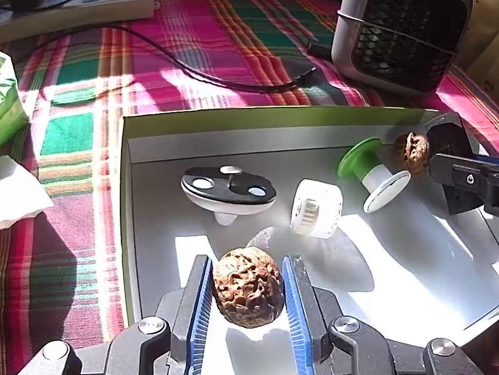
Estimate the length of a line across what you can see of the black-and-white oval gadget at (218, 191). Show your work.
Real span: about 4.3 cm
Edge pixels: (180, 177), (266, 209)
Apparent span = sqrt((266 - 180)^2 + (209 - 177)^2) = 92 px
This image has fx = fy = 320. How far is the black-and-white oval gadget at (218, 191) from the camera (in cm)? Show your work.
Depth = focal length * real span / apparent span = 320 * 4.3 / 92 = 15.0 cm
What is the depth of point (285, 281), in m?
0.110
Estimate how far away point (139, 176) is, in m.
0.170
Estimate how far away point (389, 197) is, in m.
0.175
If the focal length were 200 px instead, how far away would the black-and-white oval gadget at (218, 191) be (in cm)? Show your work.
Depth = focal length * real span / apparent span = 200 * 4.3 / 92 = 9.3 cm
